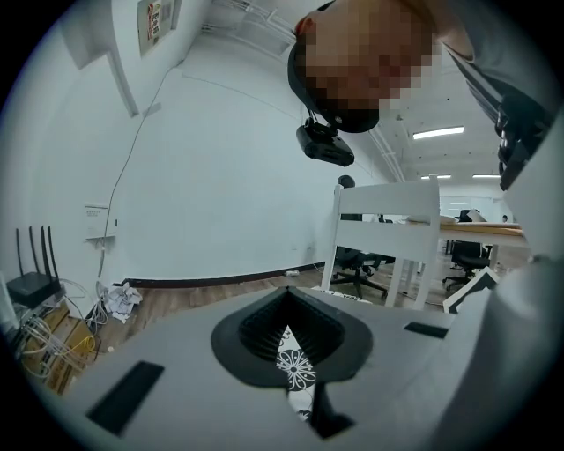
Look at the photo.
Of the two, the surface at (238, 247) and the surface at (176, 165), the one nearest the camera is the surface at (176, 165).
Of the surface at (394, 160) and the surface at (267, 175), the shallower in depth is the surface at (267, 175).
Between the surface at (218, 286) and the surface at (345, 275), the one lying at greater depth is the surface at (345, 275).
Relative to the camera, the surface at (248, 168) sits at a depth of 116 centimeters.
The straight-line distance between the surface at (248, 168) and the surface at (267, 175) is 21 centimeters.
